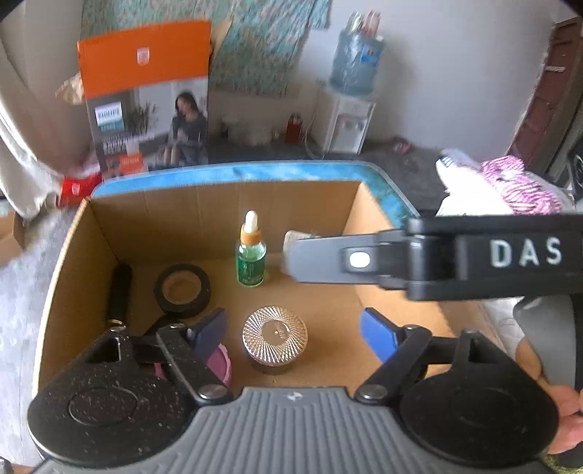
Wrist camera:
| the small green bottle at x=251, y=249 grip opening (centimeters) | 3 |
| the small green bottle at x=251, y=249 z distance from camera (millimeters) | 288 |
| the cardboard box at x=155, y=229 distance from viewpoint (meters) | 0.28 |
